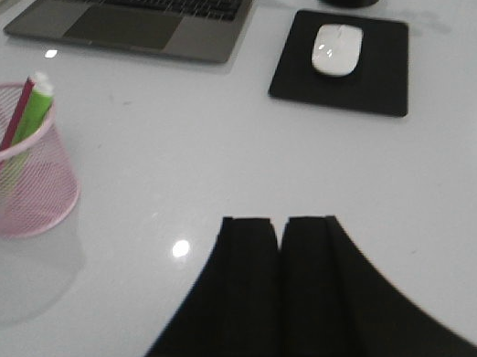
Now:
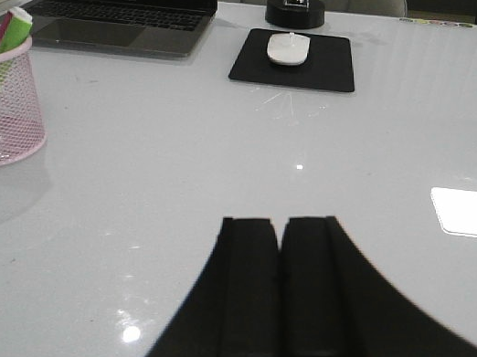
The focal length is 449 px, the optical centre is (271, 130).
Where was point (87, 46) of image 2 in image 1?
[121, 48]
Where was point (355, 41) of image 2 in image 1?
[414, 27]
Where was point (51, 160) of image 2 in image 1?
[85, 223]
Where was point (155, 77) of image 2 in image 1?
[191, 94]
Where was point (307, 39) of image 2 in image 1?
[359, 34]
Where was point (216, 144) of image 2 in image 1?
[251, 200]
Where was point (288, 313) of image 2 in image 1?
on the gripper
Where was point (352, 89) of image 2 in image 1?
[404, 112]
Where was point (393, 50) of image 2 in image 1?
[459, 42]
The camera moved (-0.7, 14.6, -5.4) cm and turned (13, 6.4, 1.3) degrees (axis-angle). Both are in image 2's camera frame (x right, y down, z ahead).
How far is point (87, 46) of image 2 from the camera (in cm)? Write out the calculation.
Match in image 1: (121, 48)
Lens distortion: small
Corrected for the turn = (121, 48) rotated by (-13, -6.4, -1.3) degrees = (65, 154)
Disparity in y = 154 - 46 = 108 px
Pixels from centre = 154 - 130 = 24 px
Depth = (focal length * move down - pixels from centre * move ahead) / disparity = (449 * 14.6 - 24 * (-5.4)) / 108 = (6555.4 - (-129.6)) / 108 = 6685 / 108 = 61.9 cm
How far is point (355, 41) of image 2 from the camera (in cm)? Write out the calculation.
Match in image 1: (414, 27)
Lens distortion: small
Corrected for the turn = (414, 27) rotated by (-13, -6.4, -1.3) degrees = (356, 130)
Disparity in y = 130 - 41 = 89 px
Pixels from centre = 130 - 130 = 0 px
Depth = (focal length * move down - pixels from centre * move ahead) / disparity = (449 * 14.6 - 0 * (-5.4)) / 89 = (6555.4 - 0) / 89 = 6555.4 / 89 = 73.7 cm
